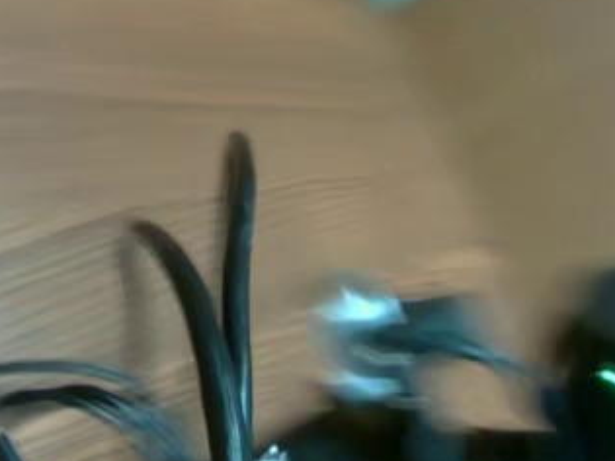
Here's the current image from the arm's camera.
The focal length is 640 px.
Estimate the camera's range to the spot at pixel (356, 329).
22.1 centimetres.
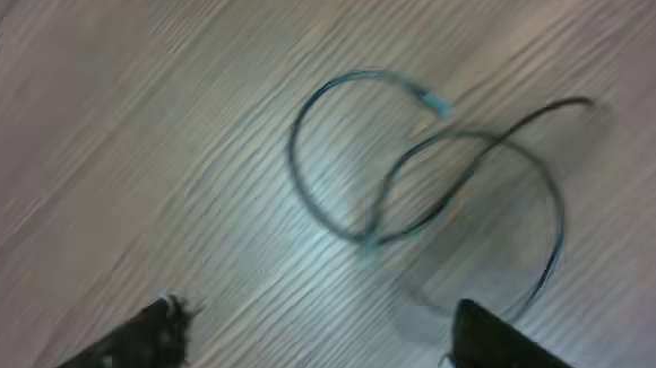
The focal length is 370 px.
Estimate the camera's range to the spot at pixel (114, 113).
35.1 centimetres.
